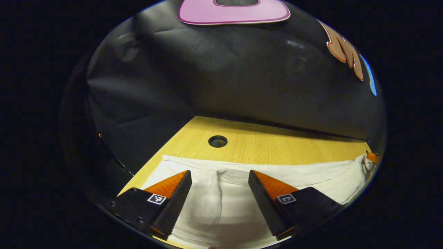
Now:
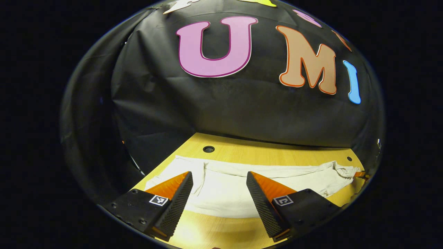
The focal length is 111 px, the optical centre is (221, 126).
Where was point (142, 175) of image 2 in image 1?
[130, 175]
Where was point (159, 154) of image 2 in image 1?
[146, 149]
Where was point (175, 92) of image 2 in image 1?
[165, 52]
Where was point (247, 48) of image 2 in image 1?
out of view
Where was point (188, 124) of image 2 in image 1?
[184, 103]
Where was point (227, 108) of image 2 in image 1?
[252, 70]
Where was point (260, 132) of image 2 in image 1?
[296, 114]
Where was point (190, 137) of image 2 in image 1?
[187, 122]
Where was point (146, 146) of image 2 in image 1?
[128, 138]
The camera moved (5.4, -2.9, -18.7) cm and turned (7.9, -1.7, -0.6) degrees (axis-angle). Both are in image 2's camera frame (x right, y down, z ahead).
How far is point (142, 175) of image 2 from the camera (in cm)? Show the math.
Match in image 1: (130, 175)
Lens distortion: too large to triangulate
Depth by eye ≈ 61.0 cm
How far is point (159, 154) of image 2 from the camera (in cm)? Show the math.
Match in image 1: (146, 149)
Lens distortion: too large to triangulate
Depth by eye ≈ 58.1 cm
